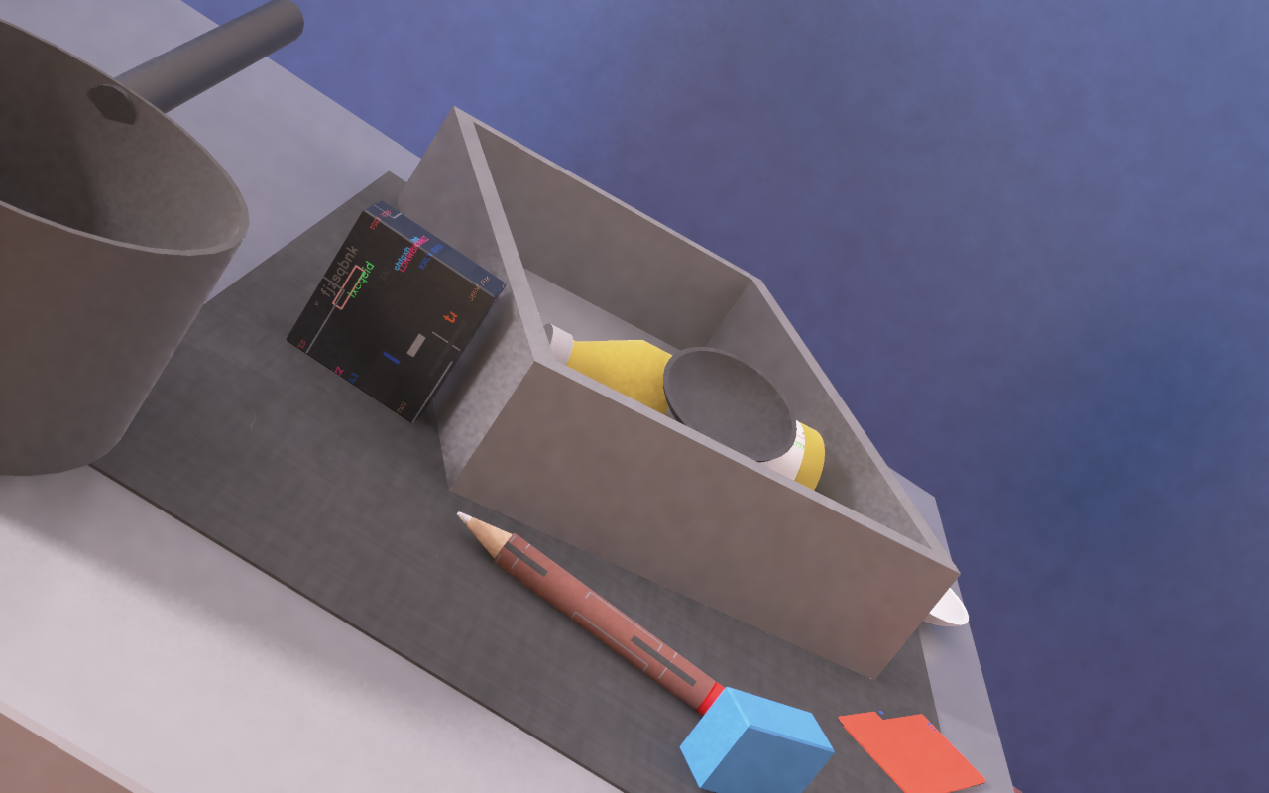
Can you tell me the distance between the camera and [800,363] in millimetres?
984

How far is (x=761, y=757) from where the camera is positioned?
23.83 inches

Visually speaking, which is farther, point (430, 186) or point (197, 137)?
point (430, 186)

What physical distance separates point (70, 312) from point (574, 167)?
2748 mm

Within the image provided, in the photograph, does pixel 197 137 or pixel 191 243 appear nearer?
pixel 191 243

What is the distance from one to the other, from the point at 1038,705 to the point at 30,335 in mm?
3132

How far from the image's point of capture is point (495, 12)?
313.6 centimetres

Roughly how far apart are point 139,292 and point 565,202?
0.563 meters

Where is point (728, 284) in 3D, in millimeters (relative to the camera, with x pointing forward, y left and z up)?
(1092, -67, 80)

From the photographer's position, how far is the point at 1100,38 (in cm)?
296.8

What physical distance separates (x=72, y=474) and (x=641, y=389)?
35.1cm

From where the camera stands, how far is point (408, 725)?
1.732 ft

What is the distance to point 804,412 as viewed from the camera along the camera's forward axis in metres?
0.954

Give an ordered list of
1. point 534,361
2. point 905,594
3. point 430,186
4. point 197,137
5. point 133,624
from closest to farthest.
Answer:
point 133,624 < point 534,361 < point 905,594 < point 197,137 < point 430,186

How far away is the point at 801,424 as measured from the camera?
0.887 meters

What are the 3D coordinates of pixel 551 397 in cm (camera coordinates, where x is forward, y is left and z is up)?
(68.7, 3.7, -0.1)

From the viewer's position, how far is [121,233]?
0.612 metres
